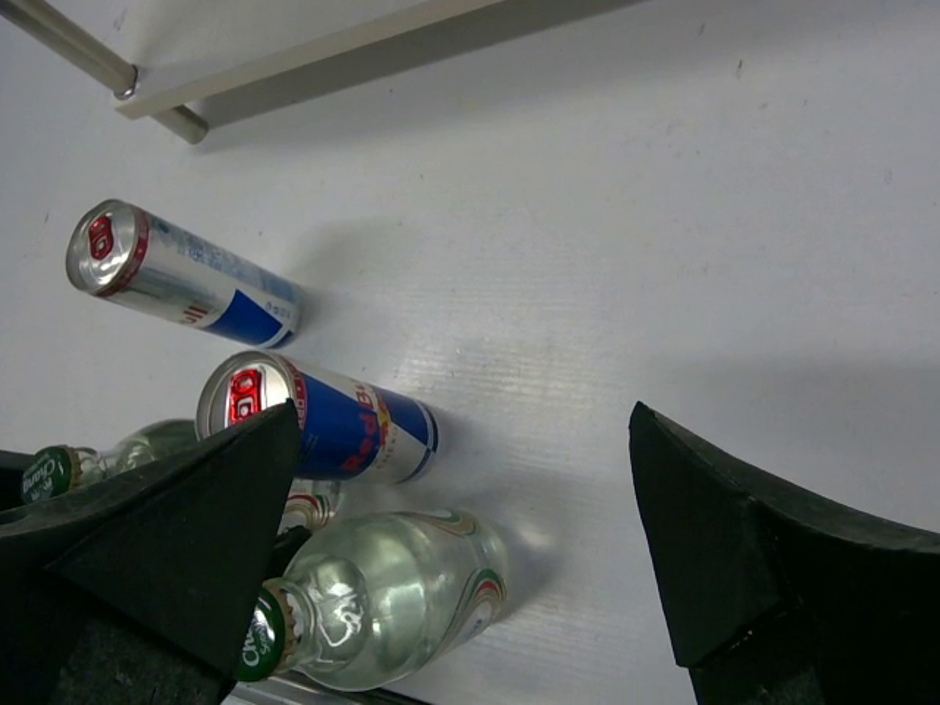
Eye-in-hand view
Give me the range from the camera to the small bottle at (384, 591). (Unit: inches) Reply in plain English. From where the picture was taken, the small bottle at (384, 591) is about 8 in away.
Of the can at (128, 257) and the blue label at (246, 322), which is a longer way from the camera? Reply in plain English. Given the can at (128, 257) and the blue label at (246, 322), the farther one from the lens is the blue label.
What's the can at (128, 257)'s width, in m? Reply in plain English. Edge to edge, the can at (128, 257) spans 0.05 m.
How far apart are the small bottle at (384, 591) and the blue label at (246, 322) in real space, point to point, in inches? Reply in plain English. Going straight from the small bottle at (384, 591) to the blue label at (246, 322) covers 9 in.
